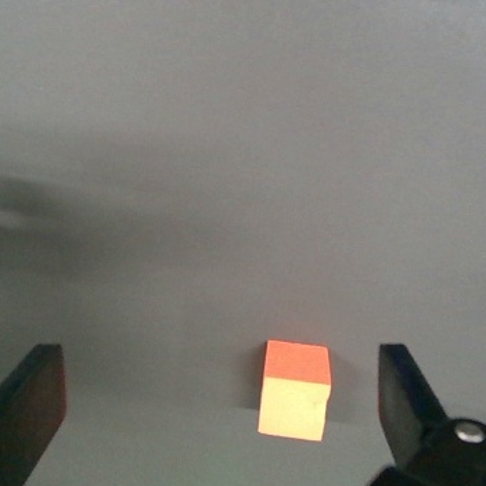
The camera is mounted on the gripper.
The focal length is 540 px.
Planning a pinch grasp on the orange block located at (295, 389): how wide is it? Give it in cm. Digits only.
6.0
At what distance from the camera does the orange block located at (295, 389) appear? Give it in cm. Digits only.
48.4
